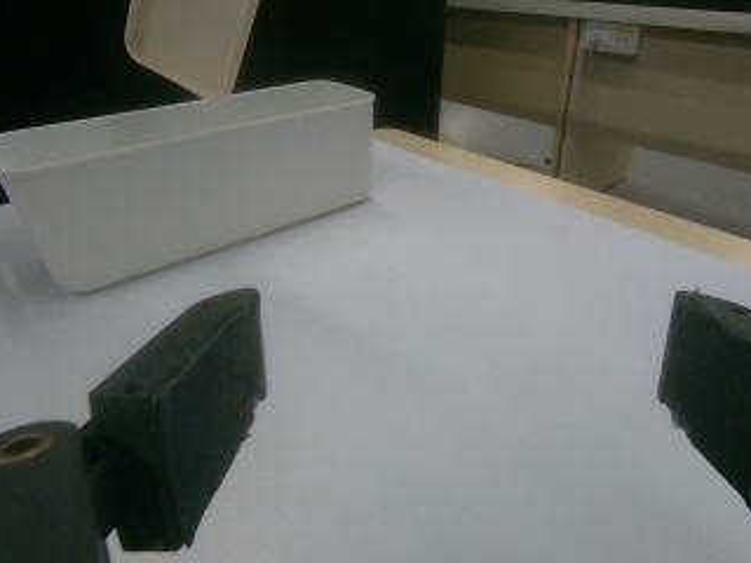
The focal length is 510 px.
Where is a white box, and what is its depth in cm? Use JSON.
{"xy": [181, 177], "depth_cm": 35.4}
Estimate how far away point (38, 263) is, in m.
0.384
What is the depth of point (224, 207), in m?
0.383
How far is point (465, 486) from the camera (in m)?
0.226
